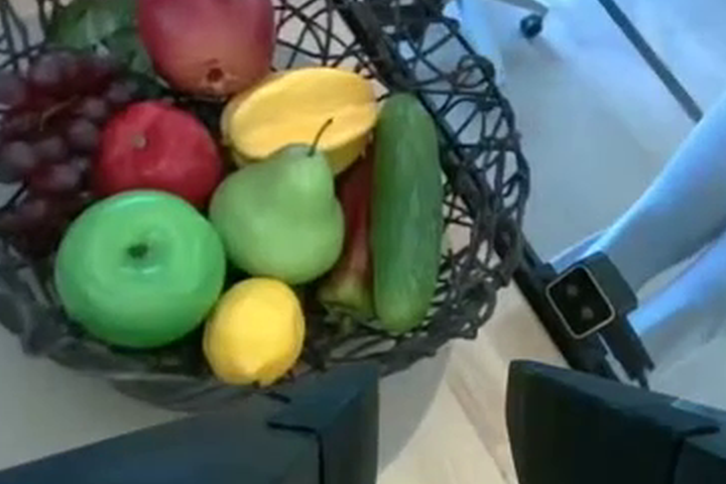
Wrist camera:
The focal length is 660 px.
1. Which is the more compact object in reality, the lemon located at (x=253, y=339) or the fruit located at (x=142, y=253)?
The lemon
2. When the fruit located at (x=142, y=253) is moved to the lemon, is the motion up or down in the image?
Down
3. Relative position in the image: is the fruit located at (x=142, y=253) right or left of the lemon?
Left
